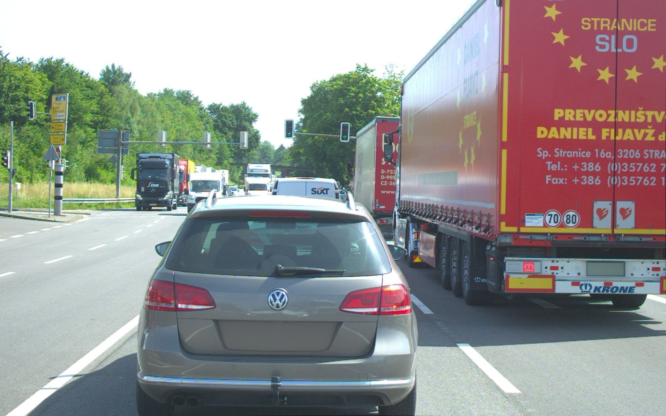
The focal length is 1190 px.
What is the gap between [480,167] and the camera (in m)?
15.0

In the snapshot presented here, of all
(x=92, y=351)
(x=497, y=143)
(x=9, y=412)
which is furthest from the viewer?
(x=497, y=143)

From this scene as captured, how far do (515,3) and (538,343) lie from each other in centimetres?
354

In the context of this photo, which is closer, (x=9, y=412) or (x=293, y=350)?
(x=293, y=350)

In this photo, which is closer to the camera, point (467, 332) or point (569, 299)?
point (467, 332)

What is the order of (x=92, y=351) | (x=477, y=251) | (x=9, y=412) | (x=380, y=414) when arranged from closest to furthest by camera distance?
(x=380, y=414)
(x=9, y=412)
(x=92, y=351)
(x=477, y=251)

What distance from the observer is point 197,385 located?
649 centimetres

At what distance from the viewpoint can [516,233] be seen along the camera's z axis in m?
12.9

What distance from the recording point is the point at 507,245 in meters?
13.0

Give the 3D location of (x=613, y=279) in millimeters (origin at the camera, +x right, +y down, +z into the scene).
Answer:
(3151, 841, 13259)

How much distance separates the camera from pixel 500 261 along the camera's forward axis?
13167mm

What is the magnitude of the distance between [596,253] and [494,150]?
3478 millimetres

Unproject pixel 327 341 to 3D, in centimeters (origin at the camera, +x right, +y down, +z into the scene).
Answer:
(-2, 77, 664)

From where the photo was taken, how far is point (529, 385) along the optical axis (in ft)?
30.9

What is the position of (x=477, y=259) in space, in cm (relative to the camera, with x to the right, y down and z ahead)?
(197, 75, 1595)

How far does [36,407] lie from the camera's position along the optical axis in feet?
26.9

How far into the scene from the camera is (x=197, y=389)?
648 cm

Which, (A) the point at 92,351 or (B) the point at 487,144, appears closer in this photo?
(A) the point at 92,351

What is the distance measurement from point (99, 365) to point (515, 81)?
557 centimetres

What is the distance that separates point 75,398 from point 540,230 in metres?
6.18

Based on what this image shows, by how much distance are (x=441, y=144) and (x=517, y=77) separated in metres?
7.45

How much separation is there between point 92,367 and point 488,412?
11.5 feet

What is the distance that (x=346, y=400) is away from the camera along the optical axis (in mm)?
6546
